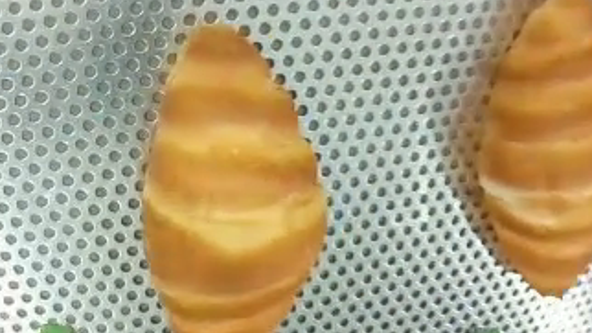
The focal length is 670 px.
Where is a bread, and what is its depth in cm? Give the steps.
Pixel: (234, 197)
Endpoints: (144, 209), (324, 198)
Size in the image = sqrt((324 - 144)**2 + (209 - 198)**2) = 180 px
Physical size ~ 6.5 cm
Depth = focal length * physical size / size in the image = 670 * 6.5 / 180 = 24.2 cm
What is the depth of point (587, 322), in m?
0.346
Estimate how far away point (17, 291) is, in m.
0.265
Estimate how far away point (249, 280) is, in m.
0.231
